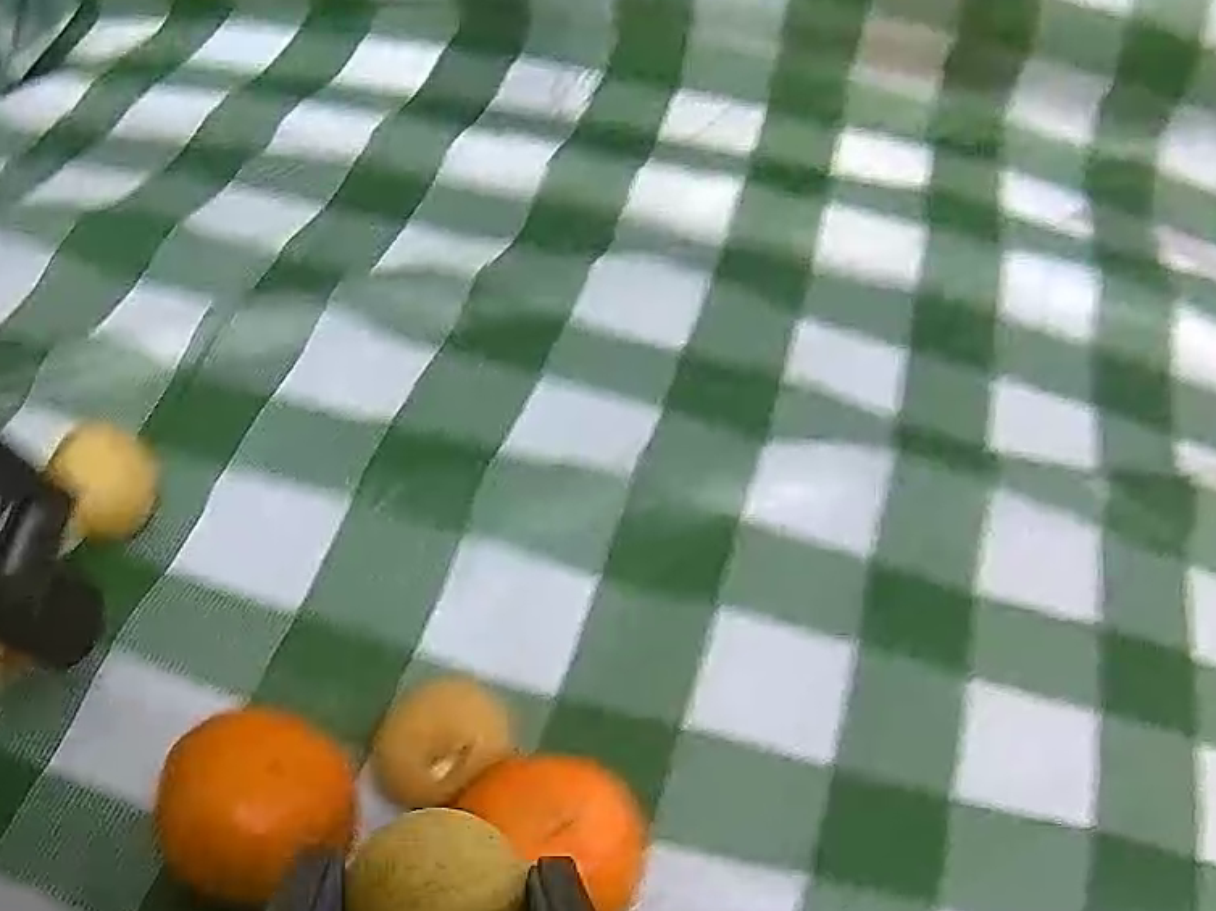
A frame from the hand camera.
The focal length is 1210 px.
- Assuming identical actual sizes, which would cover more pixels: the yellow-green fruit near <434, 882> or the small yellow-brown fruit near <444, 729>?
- The yellow-green fruit.
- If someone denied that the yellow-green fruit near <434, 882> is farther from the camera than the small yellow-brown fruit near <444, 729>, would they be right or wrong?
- Right.
